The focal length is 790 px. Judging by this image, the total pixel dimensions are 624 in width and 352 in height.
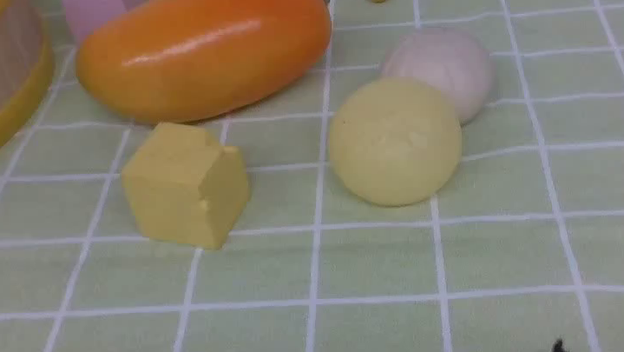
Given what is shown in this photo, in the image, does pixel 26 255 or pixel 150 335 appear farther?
pixel 26 255

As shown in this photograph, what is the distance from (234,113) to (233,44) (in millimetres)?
41

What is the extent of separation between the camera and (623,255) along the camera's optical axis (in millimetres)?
290

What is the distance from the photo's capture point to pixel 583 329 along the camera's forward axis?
0.27 metres

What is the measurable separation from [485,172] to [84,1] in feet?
0.77

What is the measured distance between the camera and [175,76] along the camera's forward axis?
0.36 meters

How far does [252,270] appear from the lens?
1.013ft

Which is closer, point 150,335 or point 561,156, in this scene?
point 150,335

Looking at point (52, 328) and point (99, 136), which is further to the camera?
point (99, 136)

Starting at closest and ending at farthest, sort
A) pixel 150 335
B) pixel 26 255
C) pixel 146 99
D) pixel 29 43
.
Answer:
pixel 150 335, pixel 26 255, pixel 146 99, pixel 29 43

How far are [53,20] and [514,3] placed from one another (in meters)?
0.27

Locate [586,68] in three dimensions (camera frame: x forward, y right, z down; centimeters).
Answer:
(38.5, 13.3, -5.2)

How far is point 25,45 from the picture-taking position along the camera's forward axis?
0.41m

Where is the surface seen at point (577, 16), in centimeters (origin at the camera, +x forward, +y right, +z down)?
(42.1, 14.1, -8.4)

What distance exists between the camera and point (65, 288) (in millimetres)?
315

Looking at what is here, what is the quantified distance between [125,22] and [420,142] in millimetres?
154

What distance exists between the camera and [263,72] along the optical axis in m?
0.37

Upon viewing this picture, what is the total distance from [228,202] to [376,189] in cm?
6.0

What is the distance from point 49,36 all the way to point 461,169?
0.27m

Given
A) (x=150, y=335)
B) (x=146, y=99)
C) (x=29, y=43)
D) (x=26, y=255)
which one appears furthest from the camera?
(x=29, y=43)

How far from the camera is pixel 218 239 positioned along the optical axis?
1.040 ft

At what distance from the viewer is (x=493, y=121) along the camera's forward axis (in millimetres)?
361

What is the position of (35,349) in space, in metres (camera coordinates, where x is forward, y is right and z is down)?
(0.293, -0.103, 0.065)
